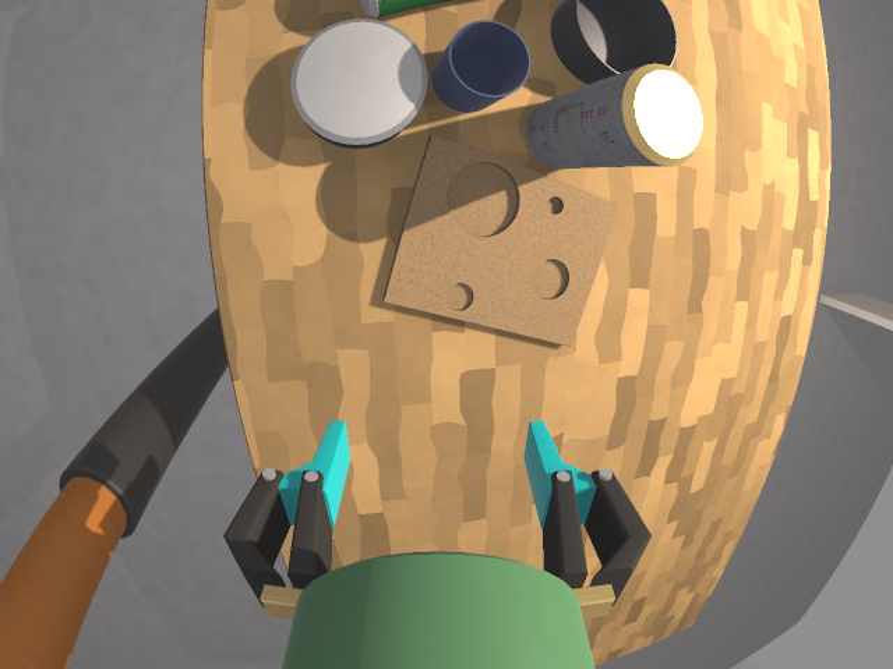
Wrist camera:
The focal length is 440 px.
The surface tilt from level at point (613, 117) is 90°.
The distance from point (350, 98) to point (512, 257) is 6.2 inches.
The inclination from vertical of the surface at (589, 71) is 3°.
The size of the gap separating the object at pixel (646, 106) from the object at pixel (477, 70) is 1.0 inches.
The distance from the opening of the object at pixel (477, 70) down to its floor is 2.1 inches.
